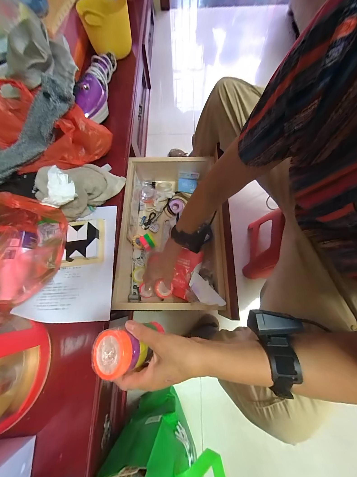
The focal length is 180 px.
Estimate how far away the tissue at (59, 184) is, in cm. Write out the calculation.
Edges: (55, 165), (55, 207)
Physical size: about 10.7 cm
Size in pixels = 207 - 165 = 42 px
Depth = focal length * physical size / size in pixels = 180 * 10.7 / 42 = 45.9 cm
